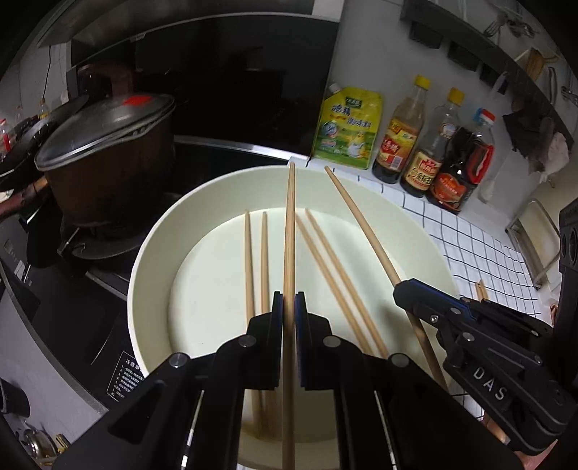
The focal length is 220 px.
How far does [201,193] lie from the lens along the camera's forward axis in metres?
0.209

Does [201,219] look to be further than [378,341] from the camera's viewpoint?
Yes

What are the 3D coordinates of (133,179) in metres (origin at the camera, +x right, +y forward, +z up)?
(-0.156, 0.177, 0.065)

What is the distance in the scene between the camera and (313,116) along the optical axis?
365 millimetres

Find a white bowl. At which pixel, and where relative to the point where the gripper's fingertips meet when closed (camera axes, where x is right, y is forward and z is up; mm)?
[162,231], offset (-111, 44, 45)

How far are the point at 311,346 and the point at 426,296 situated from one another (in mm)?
87

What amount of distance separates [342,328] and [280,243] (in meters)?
0.114

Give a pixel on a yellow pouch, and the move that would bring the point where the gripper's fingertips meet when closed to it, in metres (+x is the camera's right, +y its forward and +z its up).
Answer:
(346, 126), offset (0.122, 0.279, 0.279)

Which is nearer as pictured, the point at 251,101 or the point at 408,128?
the point at 408,128

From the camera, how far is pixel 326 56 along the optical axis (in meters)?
0.272

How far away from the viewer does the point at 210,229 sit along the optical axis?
9.52 inches

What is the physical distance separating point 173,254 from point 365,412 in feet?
0.665

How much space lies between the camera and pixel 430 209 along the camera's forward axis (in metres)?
0.365

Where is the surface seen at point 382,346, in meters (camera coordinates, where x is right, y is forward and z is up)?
(0.089, 0.181, -0.099)

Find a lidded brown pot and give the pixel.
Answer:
(105, 155)

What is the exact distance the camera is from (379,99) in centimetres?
36.3

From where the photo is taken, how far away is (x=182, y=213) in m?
0.196

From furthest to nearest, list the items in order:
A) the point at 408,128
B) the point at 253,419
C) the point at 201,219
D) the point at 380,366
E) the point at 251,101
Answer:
the point at 251,101, the point at 408,128, the point at 201,219, the point at 253,419, the point at 380,366

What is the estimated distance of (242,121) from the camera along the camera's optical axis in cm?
40.2

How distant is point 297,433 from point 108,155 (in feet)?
0.922
